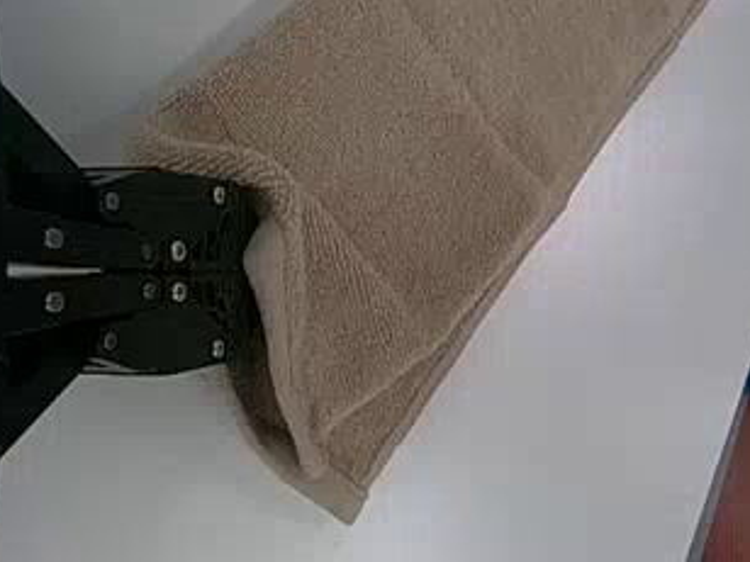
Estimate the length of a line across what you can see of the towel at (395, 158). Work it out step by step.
Actual size ≈ 17.1 cm
Edge pixels: (237, 51), (529, 249)
Size in the image = √((529 − 237)² + (249 − 51)²) = 353 px
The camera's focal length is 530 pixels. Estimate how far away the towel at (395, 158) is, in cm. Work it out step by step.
Depth = focal length × actual size ÷ size in the image = 530 × 17.1 ÷ 353 = 25.7 cm
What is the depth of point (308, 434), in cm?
21.2
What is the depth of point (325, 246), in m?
0.23
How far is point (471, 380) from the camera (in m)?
0.28
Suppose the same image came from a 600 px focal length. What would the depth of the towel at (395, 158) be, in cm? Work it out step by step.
Depth = focal length × actual size ÷ size in the image = 600 × 17.1 ÷ 353 = 29.1 cm
